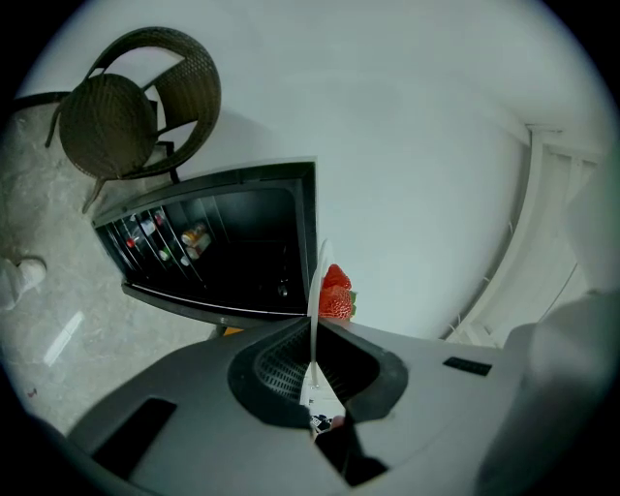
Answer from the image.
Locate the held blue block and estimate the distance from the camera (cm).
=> Not in this picture
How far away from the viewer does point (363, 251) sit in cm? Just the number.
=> 91.8
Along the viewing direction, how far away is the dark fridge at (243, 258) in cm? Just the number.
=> 55.6
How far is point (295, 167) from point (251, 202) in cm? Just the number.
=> 39.7
